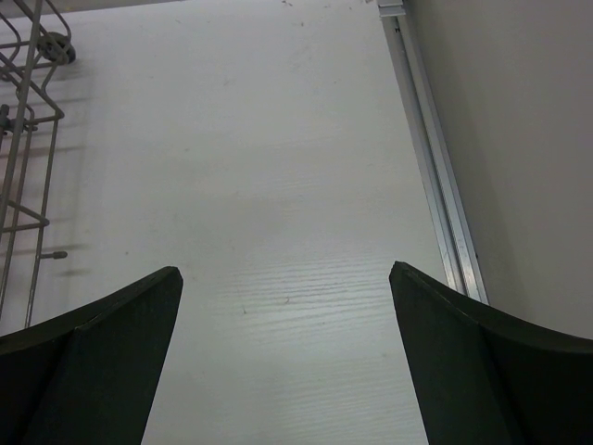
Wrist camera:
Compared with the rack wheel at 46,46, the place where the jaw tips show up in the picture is lower.
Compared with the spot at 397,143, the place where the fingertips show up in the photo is lower.
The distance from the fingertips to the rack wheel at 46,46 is 41.5 cm.
